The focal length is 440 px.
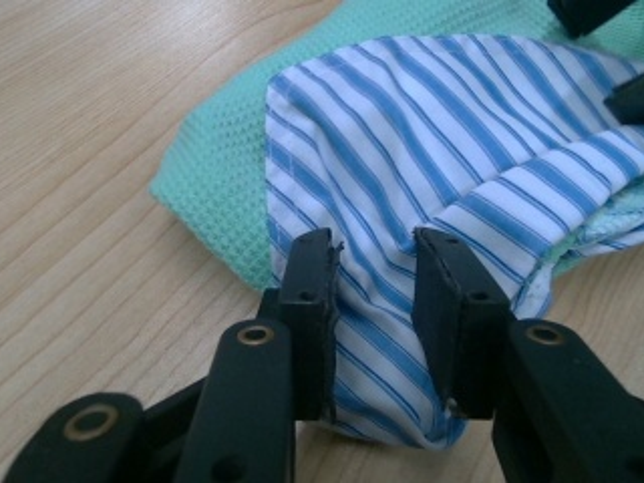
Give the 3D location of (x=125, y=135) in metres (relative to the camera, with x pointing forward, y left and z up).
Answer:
(0.148, 0.066, 0.036)

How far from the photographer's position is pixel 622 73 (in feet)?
0.410

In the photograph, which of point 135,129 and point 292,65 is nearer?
point 292,65

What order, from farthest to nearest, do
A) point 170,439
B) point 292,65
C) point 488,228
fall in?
point 292,65
point 488,228
point 170,439

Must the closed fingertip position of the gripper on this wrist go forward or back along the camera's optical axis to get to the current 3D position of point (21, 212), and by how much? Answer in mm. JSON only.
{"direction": "forward", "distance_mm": 22}

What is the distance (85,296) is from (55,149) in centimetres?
5.6

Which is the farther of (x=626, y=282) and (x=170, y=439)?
(x=626, y=282)

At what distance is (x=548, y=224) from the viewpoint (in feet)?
0.278

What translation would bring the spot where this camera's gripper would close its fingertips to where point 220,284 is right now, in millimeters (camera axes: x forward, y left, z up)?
(11, 40, -5)

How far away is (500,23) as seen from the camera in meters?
0.133

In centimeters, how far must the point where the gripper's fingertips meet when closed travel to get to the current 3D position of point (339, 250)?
2.2

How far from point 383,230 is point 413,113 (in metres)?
0.029

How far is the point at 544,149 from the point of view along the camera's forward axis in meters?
0.101

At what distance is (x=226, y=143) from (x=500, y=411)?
89mm

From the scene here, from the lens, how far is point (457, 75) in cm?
11.0

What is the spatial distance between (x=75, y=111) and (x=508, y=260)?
5.83 inches

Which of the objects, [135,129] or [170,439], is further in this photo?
[135,129]

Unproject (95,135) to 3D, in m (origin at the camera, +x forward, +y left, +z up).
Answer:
(0.148, 0.076, 0.036)

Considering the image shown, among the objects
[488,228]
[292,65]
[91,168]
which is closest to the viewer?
[488,228]

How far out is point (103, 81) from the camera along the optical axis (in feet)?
0.522

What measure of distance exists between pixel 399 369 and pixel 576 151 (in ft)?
0.194

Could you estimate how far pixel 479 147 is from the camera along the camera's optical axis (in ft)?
0.329

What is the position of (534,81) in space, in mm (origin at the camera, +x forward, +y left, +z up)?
(122, -60, 45)

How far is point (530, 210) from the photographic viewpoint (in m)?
0.087

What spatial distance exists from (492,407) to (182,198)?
83mm

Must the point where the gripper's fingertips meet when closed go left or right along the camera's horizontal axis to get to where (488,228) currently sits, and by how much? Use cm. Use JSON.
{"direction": "right", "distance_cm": 2.2}

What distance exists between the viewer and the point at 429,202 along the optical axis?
9.9cm
